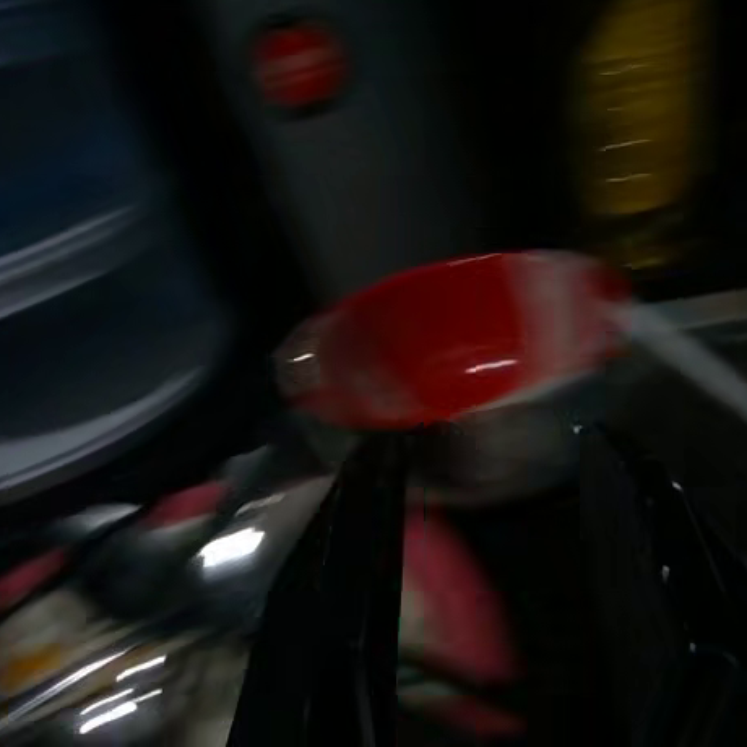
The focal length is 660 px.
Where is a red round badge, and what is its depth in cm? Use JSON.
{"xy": [299, 64], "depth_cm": 31.0}
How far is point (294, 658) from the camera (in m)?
0.065
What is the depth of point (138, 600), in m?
0.222
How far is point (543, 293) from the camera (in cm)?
28.6
